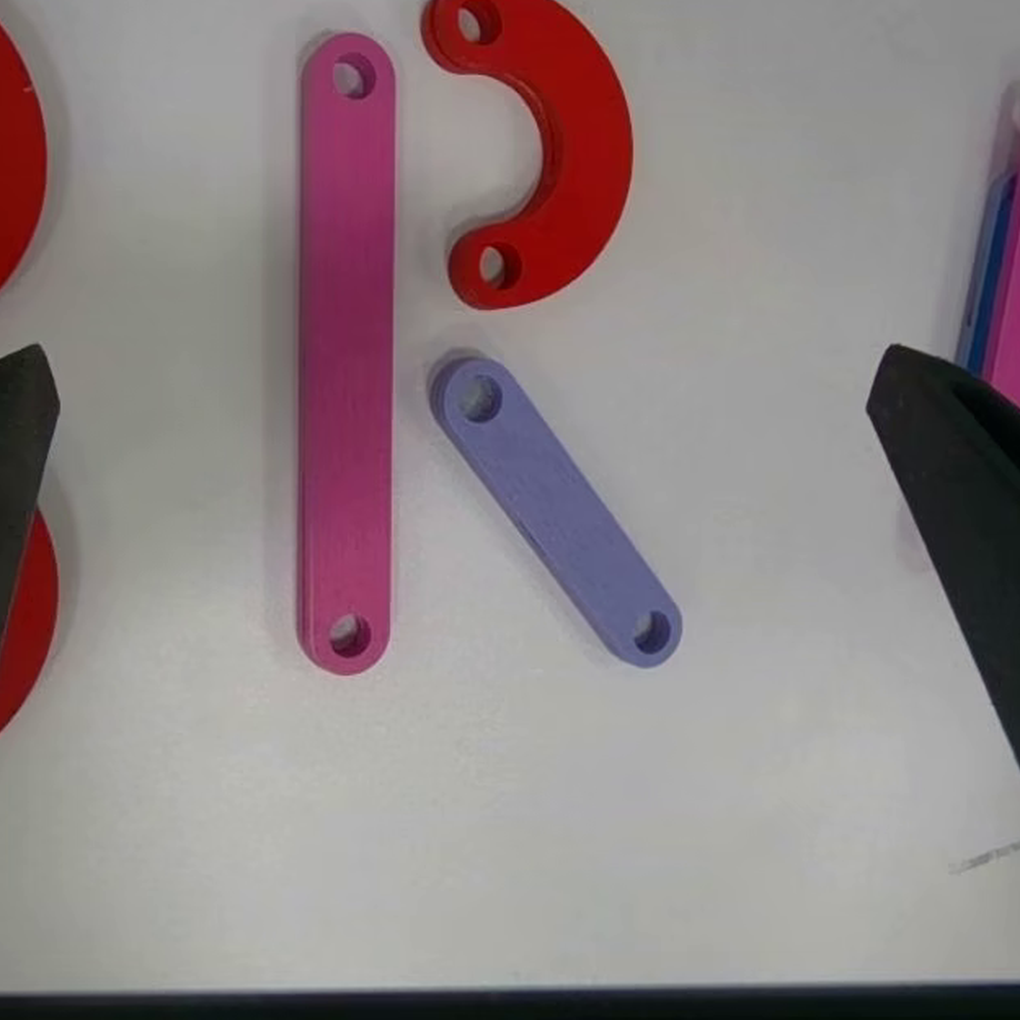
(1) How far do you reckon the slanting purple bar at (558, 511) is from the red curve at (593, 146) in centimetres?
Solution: 8.1 centimetres
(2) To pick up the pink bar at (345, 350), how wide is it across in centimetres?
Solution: Around 1.9 centimetres, I'd say.
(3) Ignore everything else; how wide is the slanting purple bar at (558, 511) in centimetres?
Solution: 1.9 centimetres wide.
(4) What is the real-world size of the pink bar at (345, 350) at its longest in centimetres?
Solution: close to 13.0 centimetres
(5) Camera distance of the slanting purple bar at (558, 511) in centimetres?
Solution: Maybe 23.4 centimetres.
